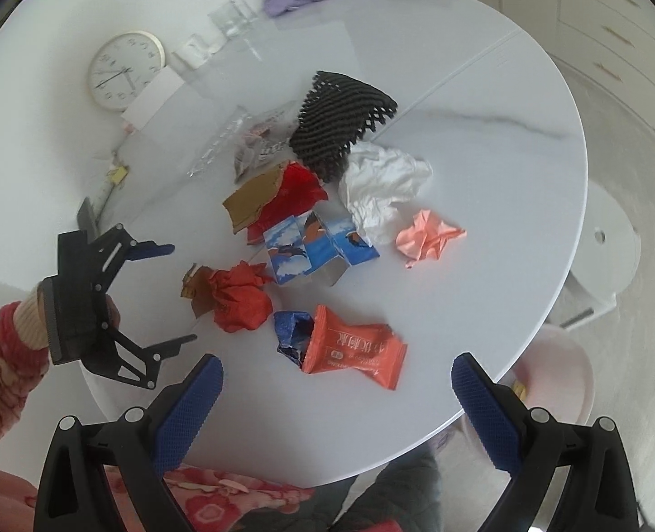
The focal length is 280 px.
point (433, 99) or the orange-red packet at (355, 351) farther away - Point (433, 99).
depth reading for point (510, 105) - 232 mm.
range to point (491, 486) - 627 mm.
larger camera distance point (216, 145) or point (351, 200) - Point (216, 145).
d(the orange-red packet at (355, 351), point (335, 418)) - 70 mm.
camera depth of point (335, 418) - 215 mm.
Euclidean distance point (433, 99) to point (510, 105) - 96 mm.
